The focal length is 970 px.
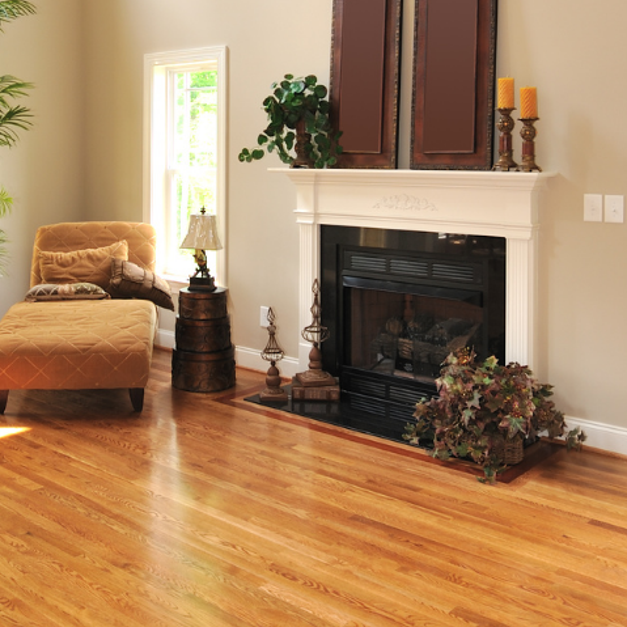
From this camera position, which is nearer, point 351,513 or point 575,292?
point 351,513

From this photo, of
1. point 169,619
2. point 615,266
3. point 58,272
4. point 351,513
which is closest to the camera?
point 169,619

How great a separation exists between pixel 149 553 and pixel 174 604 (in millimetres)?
448

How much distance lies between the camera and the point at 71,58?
761cm

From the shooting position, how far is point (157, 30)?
7.06 m

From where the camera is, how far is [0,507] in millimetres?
3879

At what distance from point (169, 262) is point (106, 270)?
791 mm

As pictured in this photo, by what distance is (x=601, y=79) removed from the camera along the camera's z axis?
4.80 metres

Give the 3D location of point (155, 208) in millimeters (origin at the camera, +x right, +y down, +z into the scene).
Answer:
(-1173, -751, 7185)

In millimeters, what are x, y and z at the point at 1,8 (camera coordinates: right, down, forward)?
(-2122, -2039, 6731)

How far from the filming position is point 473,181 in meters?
5.13

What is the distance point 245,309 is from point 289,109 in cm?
140

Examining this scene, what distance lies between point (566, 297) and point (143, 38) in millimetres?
3815

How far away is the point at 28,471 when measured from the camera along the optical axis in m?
4.35

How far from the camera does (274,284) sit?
20.8 ft

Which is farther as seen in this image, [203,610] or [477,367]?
[477,367]

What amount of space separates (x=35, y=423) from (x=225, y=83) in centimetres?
267

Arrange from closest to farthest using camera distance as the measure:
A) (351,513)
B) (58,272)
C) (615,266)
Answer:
(351,513) < (615,266) < (58,272)

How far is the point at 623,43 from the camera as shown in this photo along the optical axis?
4.72 metres

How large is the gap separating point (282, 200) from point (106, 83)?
6.89 ft

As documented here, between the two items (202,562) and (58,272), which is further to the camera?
(58,272)

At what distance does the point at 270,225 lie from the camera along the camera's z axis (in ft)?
20.9

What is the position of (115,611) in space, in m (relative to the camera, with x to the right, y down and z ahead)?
(-0.64, 0.96, 2.97)
